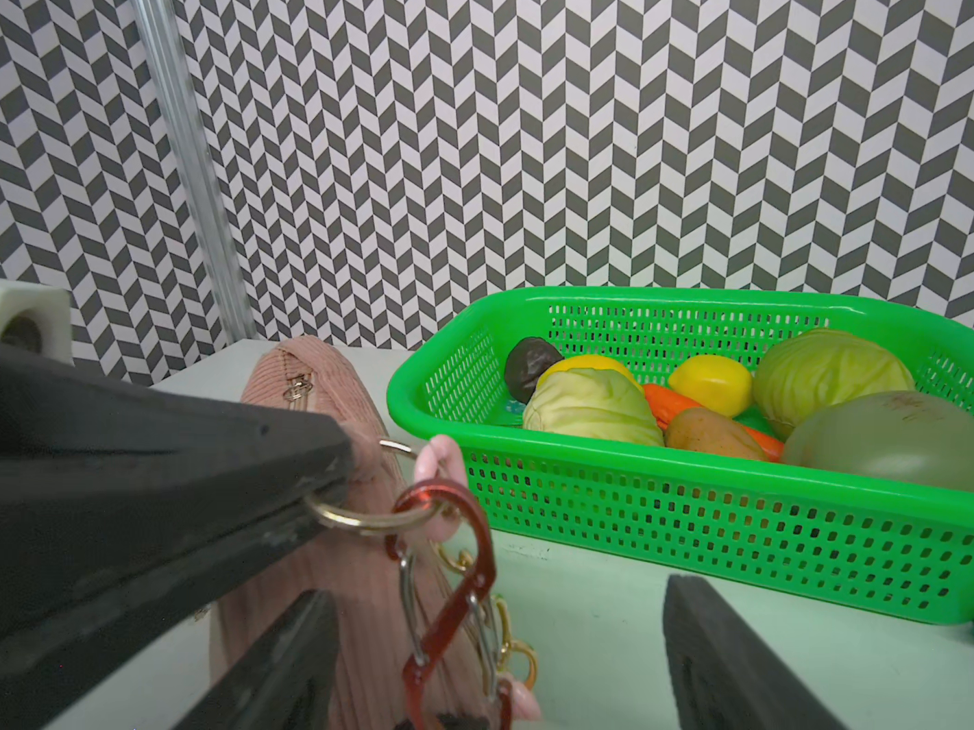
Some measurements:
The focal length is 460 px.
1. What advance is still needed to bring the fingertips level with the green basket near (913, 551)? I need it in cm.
8.5 centimetres
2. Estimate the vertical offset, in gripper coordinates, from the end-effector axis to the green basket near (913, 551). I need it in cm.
Down by 8.9 centimetres
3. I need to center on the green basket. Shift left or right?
Right
